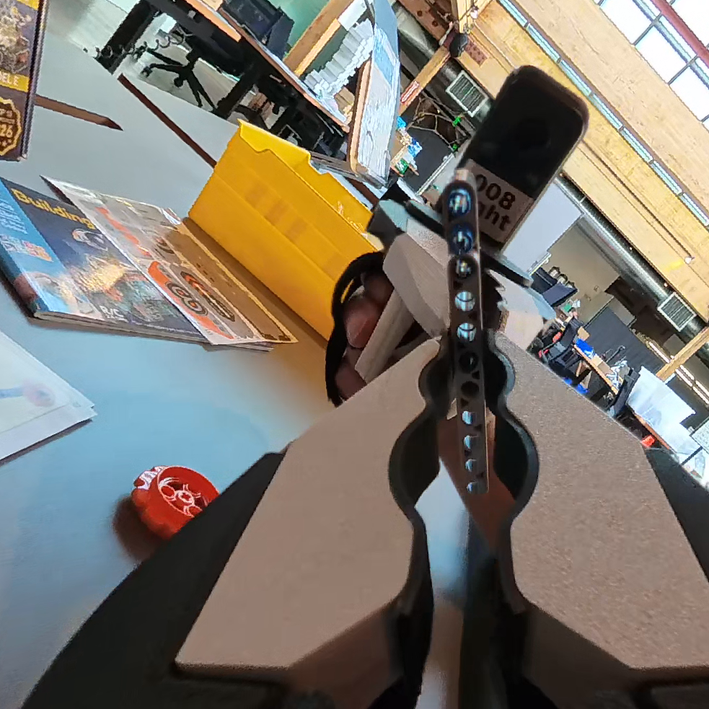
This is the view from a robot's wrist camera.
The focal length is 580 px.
Operator: I'd like the distance from the camera to pixel (345, 306).
A. 26.9cm B. 47.8cm
Robot: A. 26.9cm
Operator: Does pixel (665, 666) or pixel (131, 62) sit farther from the camera?
A. pixel (131, 62) B. pixel (665, 666)
Robot: A. pixel (131, 62)
Operator: How far is pixel (345, 306) away from pixel (67, 544)?
A. 13.8cm B. 29.5cm
Robot: A. 13.8cm
